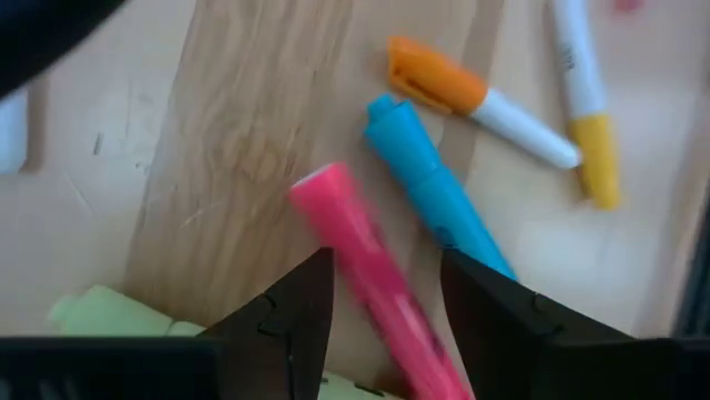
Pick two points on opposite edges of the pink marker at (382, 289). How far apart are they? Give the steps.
Physical size: about 1.6 cm
Endpoints: (360, 302), (404, 278)
Size in the image = sqrt((404 - 360)^2 + (302 - 278)^2) = 50 px
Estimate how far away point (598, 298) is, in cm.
15.4
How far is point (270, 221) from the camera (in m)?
0.12
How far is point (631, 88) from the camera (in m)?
0.15
